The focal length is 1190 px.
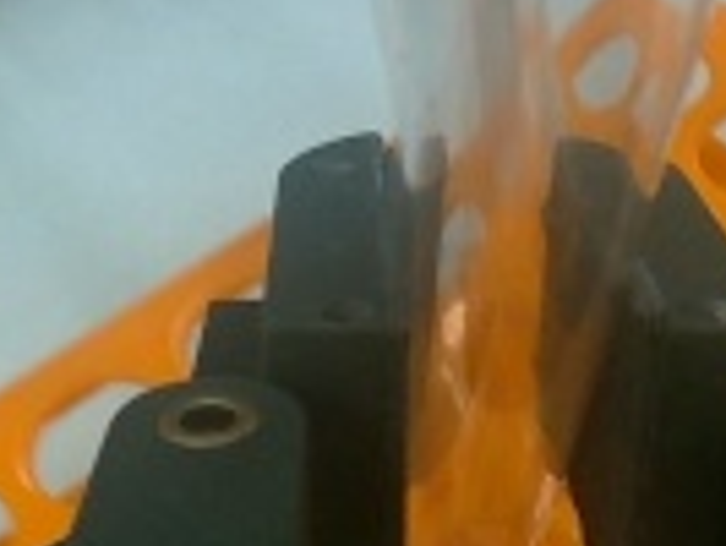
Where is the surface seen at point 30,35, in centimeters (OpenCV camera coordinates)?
(-7.8, -5.6, 28.0)

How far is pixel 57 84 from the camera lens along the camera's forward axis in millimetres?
266

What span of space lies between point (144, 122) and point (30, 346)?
5.9 centimetres

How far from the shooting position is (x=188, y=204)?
23.6 centimetres

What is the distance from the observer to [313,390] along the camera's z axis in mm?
81

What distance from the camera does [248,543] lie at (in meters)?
0.065

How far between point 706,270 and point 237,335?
0.037 meters

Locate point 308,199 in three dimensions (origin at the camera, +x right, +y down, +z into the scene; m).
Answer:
(-0.004, -0.006, 0.097)

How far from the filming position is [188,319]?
0.153 meters

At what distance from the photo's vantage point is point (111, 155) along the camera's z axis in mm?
249

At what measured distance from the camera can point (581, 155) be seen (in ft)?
0.227

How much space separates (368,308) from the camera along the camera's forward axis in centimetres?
8.2

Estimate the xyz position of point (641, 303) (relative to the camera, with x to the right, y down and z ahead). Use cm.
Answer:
(1.9, 0.2, 8.1)

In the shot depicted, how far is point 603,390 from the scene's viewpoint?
0.087m
